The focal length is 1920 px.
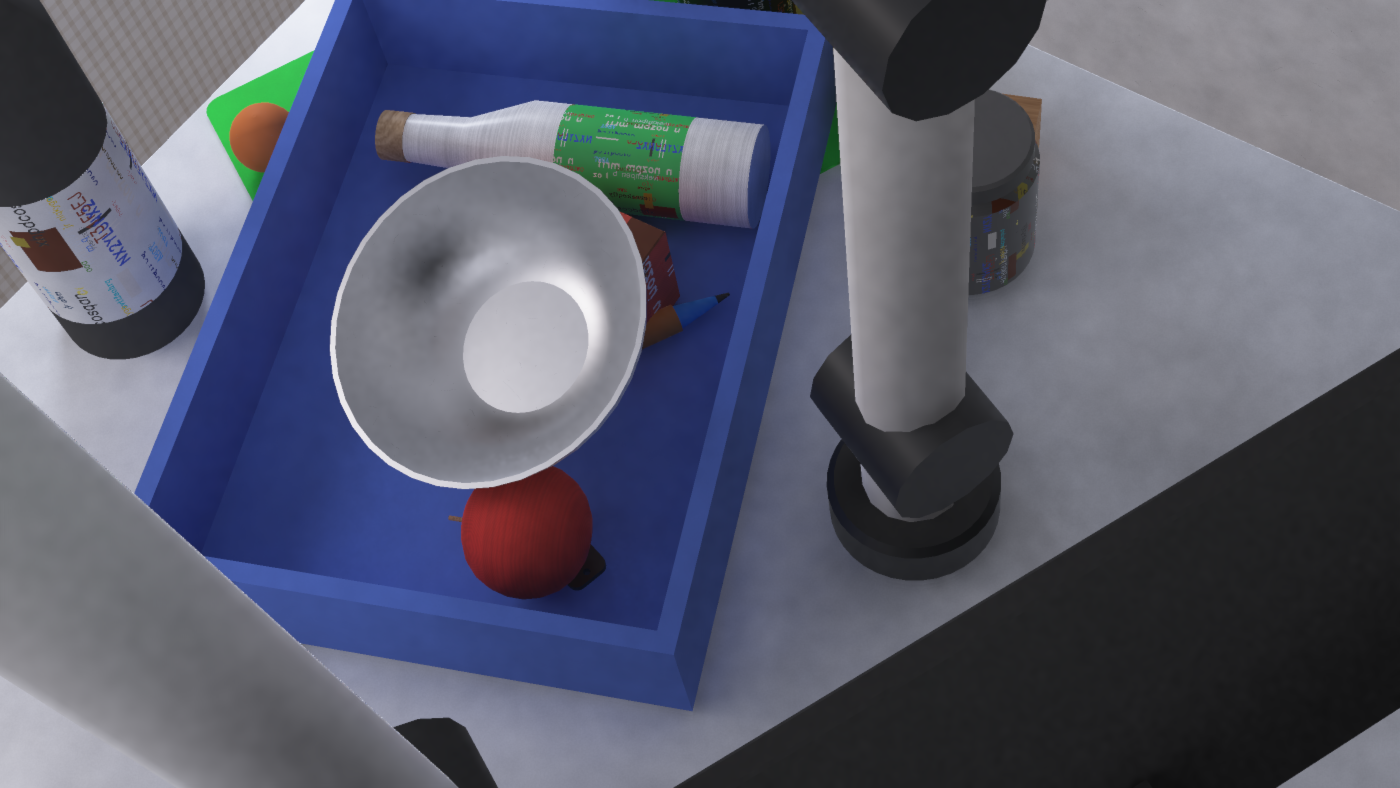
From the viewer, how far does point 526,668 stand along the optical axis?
981 millimetres

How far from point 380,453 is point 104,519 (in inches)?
19.67

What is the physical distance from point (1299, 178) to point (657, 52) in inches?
15.05

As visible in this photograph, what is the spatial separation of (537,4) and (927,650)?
750 millimetres

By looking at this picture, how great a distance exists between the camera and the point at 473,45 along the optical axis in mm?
1186

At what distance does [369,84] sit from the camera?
119.8 cm

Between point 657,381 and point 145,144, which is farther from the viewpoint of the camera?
point 145,144

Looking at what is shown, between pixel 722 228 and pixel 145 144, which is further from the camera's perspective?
pixel 145 144

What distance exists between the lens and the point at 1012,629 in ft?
1.55

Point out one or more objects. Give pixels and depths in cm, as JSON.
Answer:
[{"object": "ball", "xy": [257, 134], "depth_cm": 115.8}]

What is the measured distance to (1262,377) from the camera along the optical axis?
1.04m

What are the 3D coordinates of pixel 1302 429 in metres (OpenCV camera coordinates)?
(0.151, 0.009, 0.481)

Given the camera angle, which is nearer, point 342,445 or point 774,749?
point 774,749

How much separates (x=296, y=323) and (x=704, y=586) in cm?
32.0

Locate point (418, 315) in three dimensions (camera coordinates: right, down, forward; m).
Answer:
(-0.152, -0.042, 1.035)

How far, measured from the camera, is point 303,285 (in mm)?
1142

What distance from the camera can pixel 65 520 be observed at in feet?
1.51

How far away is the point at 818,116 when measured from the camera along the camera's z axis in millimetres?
1111
